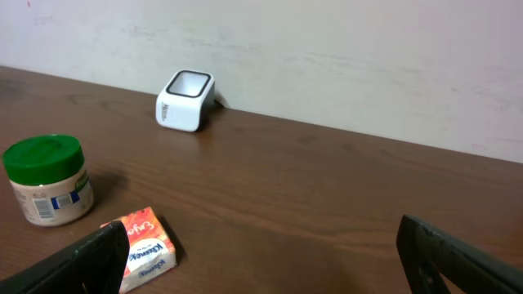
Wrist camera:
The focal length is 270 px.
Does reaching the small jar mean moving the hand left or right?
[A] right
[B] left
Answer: [B] left
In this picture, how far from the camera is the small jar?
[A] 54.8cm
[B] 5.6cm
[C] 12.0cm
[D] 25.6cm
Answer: [D] 25.6cm
